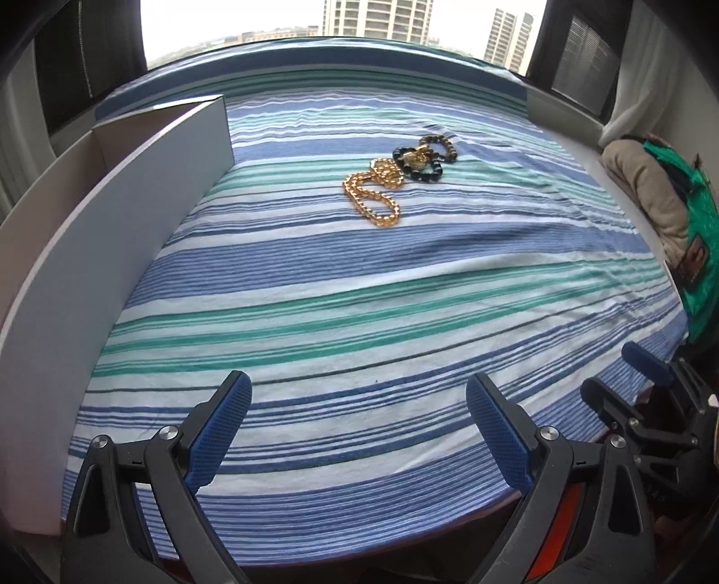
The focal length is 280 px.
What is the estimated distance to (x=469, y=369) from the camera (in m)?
0.174

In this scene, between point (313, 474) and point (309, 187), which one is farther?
point (309, 187)

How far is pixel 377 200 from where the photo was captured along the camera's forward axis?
0.262 m

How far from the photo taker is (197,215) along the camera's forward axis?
0.762 feet

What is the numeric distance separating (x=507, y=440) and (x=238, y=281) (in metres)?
0.195

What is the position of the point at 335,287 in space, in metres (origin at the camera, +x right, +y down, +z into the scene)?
(-0.016, -0.007, 0.201)

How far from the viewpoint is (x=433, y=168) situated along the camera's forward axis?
305 mm

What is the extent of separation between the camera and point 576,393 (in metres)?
0.165

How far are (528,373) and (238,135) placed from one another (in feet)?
1.478

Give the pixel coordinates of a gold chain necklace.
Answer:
(373,197)

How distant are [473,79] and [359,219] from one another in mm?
621

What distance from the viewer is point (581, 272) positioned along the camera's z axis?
23.8cm

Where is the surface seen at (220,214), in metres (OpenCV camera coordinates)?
(-0.129, -0.078, 0.234)

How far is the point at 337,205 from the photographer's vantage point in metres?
0.251

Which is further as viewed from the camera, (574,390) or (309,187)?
(309,187)

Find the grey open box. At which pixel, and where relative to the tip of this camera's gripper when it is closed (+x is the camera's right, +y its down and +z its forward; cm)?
[135, 215], offset (-17.8, -10.1, 3.3)

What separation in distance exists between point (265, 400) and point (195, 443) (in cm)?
9.3

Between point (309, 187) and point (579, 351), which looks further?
point (309, 187)

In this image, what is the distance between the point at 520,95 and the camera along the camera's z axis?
52.8cm
